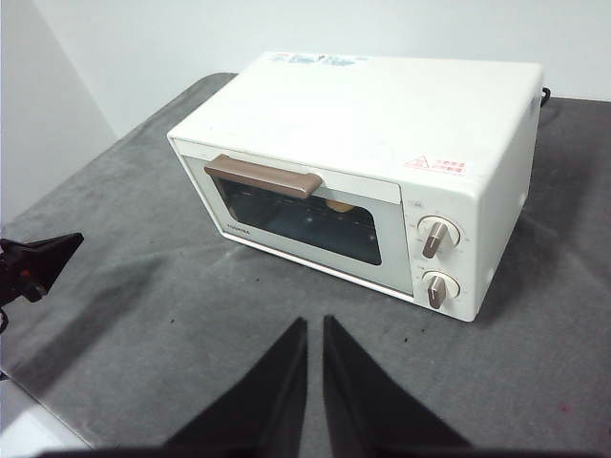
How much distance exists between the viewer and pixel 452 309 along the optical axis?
445mm

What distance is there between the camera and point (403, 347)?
0.47m

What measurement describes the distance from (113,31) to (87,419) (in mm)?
1076

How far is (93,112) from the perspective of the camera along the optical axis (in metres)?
1.53

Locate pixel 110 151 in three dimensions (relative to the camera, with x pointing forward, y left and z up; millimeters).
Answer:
(951, 446, 169)

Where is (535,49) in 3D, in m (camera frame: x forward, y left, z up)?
(0.688, -0.353, 0.285)

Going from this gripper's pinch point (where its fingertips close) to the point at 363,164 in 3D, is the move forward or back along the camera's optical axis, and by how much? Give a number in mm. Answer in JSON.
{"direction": "forward", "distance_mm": 260}

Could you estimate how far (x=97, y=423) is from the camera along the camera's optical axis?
0.49 meters

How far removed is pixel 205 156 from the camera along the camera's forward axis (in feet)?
1.63

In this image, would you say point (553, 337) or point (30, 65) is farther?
point (30, 65)

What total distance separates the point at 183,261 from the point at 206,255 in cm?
3.6

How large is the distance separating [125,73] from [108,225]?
75.7 cm

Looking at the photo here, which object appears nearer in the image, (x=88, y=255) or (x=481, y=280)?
(x=481, y=280)

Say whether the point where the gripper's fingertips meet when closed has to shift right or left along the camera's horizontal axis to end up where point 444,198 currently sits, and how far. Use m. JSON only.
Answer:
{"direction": "right", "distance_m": 0.104}

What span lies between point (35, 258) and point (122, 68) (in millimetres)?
982

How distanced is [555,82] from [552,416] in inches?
21.62

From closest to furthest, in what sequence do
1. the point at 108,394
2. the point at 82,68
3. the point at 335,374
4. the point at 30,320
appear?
1. the point at 335,374
2. the point at 108,394
3. the point at 30,320
4. the point at 82,68

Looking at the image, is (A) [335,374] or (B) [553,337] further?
(B) [553,337]

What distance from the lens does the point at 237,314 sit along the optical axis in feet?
1.82

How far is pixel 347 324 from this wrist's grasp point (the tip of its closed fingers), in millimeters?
396

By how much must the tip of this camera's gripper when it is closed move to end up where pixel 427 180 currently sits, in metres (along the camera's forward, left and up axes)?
(0.225, -0.091, 0.068)

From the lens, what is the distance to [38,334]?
0.61 metres

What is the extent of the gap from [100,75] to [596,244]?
4.716 ft

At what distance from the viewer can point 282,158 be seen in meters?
0.42

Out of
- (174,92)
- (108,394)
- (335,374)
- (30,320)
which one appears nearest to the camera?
(335,374)

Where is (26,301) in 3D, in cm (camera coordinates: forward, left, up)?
(66.1, 43.9, -11.4)

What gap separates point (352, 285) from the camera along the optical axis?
547 millimetres
